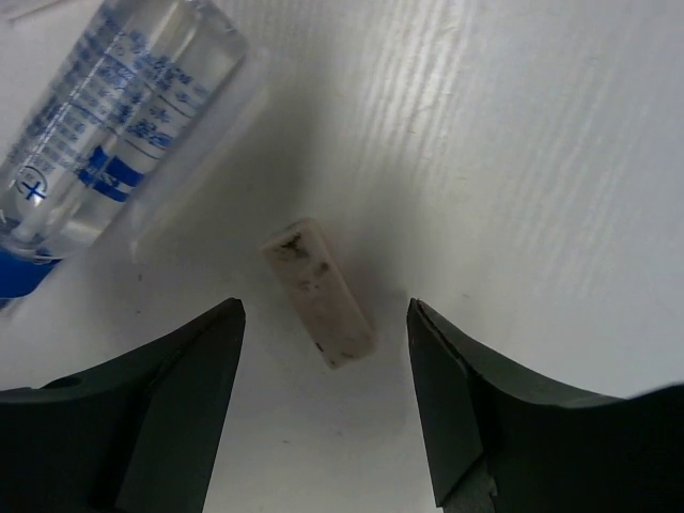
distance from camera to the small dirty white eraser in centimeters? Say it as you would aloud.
Fifteen centimetres.
